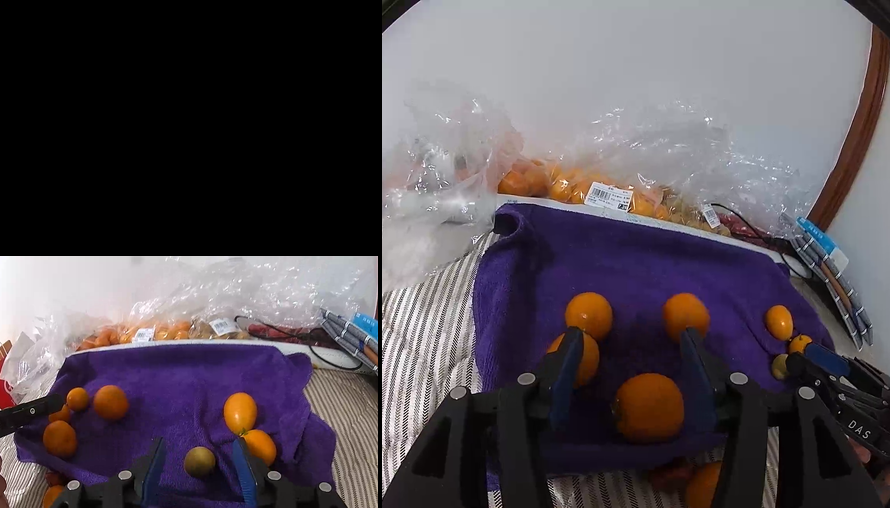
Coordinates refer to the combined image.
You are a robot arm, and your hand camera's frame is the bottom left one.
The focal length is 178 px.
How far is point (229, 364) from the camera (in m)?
0.237
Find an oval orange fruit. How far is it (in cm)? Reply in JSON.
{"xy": [240, 413], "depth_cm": 15.2}
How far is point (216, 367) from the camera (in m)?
0.242
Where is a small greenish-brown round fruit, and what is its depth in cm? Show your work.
Position in the image: (199, 462)
Edge pixels: (184, 458), (215, 466)
Apparent size = sqrt((215 - 184)**2 + (466 - 458)**2) = 32 px
Actual size ~ 2.5 cm
Depth = focal length * actual size / apparent size = 178 * 2.5 / 32 = 13.9 cm
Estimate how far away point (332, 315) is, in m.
0.211
